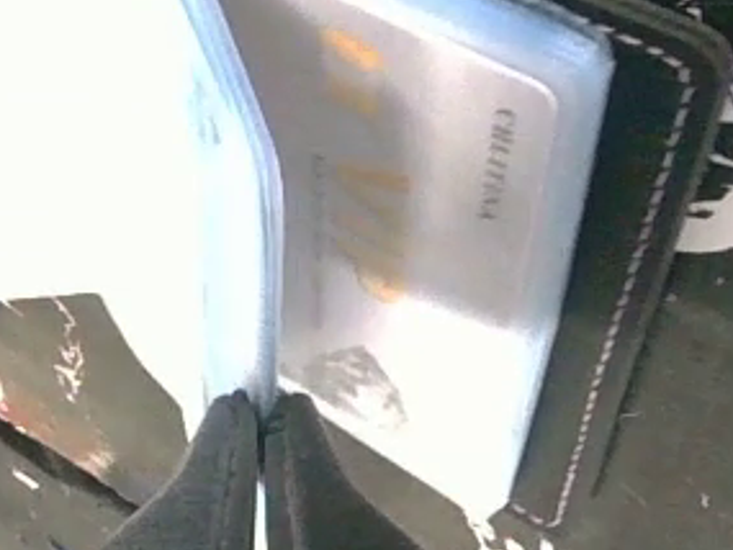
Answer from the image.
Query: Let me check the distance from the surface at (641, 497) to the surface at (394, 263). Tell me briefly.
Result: roughly 59 mm
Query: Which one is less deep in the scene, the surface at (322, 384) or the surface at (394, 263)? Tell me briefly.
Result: The surface at (394, 263), I think.
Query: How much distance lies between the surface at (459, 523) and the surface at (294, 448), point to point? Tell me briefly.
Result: 107 mm
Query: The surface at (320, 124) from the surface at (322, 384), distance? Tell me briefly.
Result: I get 56 mm.
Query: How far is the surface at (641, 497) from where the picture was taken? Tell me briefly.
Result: Its depth is about 181 mm.
